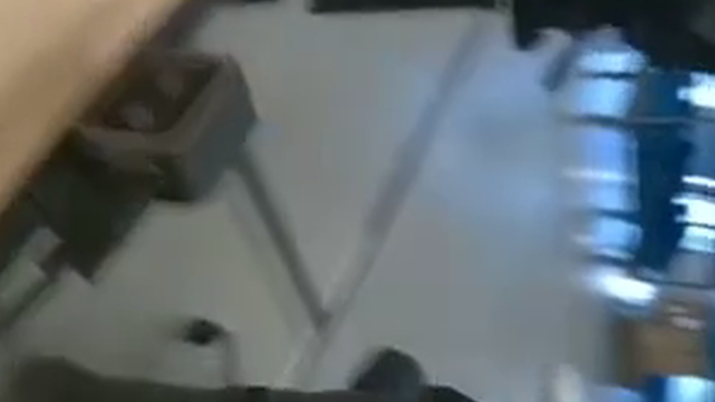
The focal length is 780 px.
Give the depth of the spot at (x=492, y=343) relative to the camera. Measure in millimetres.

3387 mm

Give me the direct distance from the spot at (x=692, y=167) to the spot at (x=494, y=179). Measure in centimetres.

186.4 cm

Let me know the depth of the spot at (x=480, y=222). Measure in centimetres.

314.3 cm

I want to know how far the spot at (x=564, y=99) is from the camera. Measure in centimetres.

404.6 cm

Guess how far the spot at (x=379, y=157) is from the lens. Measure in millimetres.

2329 mm

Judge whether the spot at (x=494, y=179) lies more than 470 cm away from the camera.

nope

